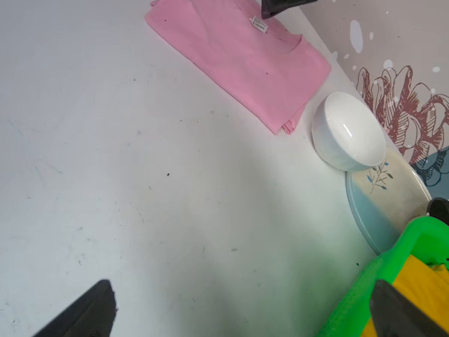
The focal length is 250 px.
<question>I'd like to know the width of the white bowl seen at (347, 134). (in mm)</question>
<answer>120</answer>
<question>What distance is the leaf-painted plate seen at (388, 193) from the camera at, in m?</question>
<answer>0.431</answer>
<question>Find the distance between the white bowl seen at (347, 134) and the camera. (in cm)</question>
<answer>41.7</answer>
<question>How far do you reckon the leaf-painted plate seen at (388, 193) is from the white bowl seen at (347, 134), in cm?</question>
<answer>12.1</answer>
